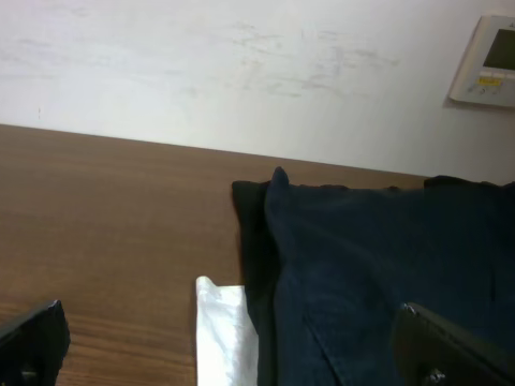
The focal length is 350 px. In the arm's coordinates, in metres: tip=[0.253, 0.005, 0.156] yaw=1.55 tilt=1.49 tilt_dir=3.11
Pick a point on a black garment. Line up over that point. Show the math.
Black garment: pixel (458, 247)
Where the gripper would land: below the image
Gap right in the image ≈ 0.267 m
Gap up in the image ≈ 0.238 m
Image right, in the arm's axes = (cos(yaw), sin(yaw)) = (cos(1.55), sin(1.55)) = (0.021, 1.000)
Image up, in the arm's axes = (-sin(yaw), cos(yaw)) = (-1.000, 0.021)
Move = gap right × image right + gap up × image up = 0.267 × (0.021, 1.000) + 0.238 × (-1.000, 0.021) = (-0.232, 0.272) m
New position = tip + move = (0.253, 0.005) + (-0.232, 0.272) = (0.021, 0.277) m
Distance to move = √((-0.232)² + 0.272²) = 0.358 m
Already lined up (within 0.02 m)? 0.358 ≥ 0.02, so no
